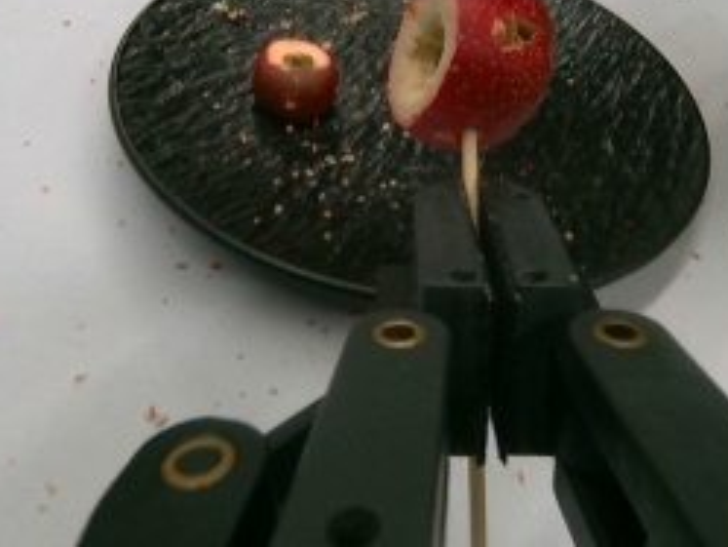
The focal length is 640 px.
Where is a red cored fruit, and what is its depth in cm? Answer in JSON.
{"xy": [475, 59], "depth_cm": 8.4}
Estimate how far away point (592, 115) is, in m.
0.242
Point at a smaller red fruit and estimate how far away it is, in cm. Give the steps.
Position in the image: (296, 80)
Endpoints: (252, 81), (337, 81)
Size in the image = 337 - 252 = 85 px
True size ≈ 2.8 cm
Distance from the camera = focal length · true size / size in the image = 640 · 2.8 / 85 = 21.1 cm
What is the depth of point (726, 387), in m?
0.177
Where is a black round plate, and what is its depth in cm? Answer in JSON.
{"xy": [606, 150], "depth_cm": 22.6}
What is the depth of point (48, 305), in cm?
16.7
